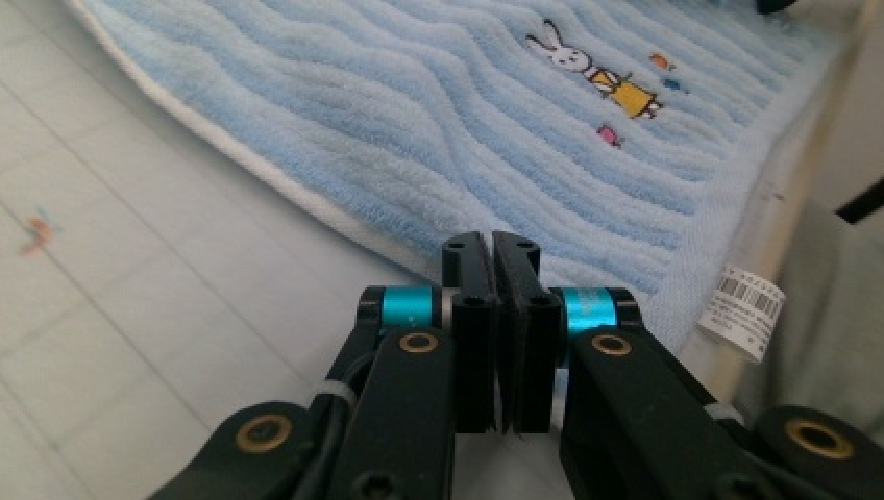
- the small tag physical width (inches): 0.8
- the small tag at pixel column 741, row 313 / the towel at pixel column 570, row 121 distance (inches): 3.3
